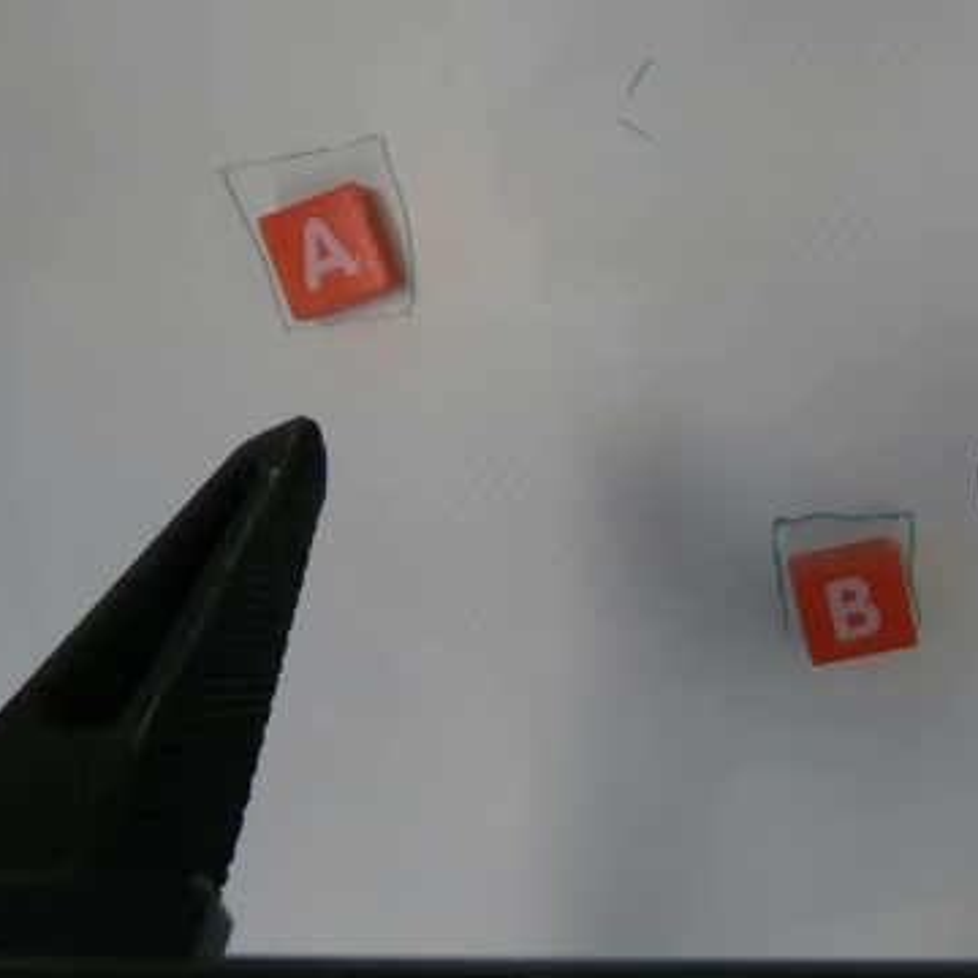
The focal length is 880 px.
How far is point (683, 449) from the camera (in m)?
0.255
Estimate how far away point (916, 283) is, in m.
0.240
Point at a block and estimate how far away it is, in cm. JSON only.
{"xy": [851, 580], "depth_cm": 24.3}
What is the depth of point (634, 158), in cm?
24.2
